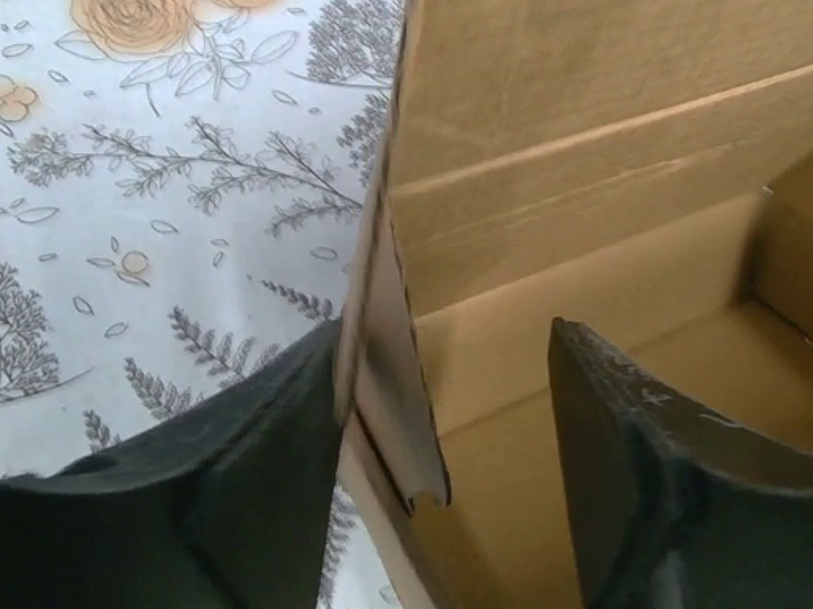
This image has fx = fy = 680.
To move the floral cloth near (90, 45) toward the middle of the image, do I slide it left or right?
Answer:
right
For the floral cloth near (90, 45) to come early in a sideways sweep across the picture, which side should the sweep start on, right or left?
Answer:
left
Turn this picture through a half turn: is the box near (701, 81) then on the right or left of it?
Answer:
left
